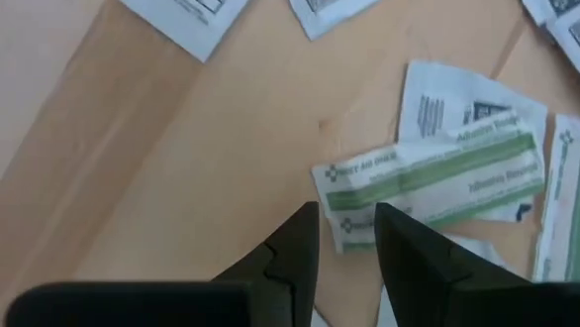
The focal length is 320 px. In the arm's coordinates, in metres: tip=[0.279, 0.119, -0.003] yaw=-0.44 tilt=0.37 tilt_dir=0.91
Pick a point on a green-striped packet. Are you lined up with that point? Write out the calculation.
Green-striped packet: pixel (341, 192)
Where the gripper would land: (345, 212)
Offset right in the image ≈ -0.001 m
Offset up in the image ≈ 0.007 m
Image right, in the arm's axes = (cos(yaw), sin(yaw)) = (cos(-0.44), sin(-0.44)) = (0.905, -0.426)
Image up, in the arm's axes = (-sin(yaw), cos(yaw)) = (0.426, 0.905)
Move = offset right × image right + offset up × image up = -0.001 × (0.905, -0.426) + 0.007 × (0.426, 0.905) = (0.002, 0.007) m
Goal = tip + move = (0.279, 0.119) + (0.002, 0.007) = (0.281, 0.126) m
Length of the move = √(0.002² + 0.007²) = 0.007 m
Lined up (within 0.02 m)? 0.007 < 0.02, so yes
